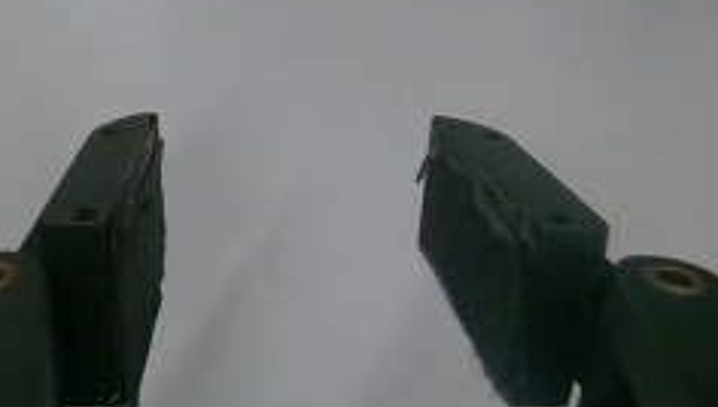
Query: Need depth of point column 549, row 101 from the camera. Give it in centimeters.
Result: It's 21.6 centimeters away.
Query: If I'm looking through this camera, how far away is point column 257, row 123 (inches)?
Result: Maybe 7.2 inches.
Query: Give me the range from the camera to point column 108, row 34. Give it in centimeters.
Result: I'd estimate 17.9 centimeters.
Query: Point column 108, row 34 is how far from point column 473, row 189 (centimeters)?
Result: approx 12.8 centimeters
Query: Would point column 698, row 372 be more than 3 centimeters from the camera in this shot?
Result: Yes
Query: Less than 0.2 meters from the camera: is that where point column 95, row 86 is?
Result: Yes
